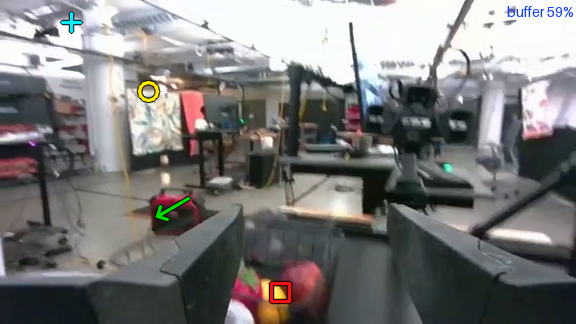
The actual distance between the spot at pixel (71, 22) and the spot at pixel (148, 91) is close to 1.51 m.
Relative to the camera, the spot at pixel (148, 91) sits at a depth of 5.47 m.
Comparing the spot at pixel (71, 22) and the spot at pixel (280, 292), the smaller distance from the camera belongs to the spot at pixel (280, 292).
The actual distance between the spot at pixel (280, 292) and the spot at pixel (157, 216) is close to 2.94 m.
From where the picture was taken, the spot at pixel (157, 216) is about 3.02 m away.
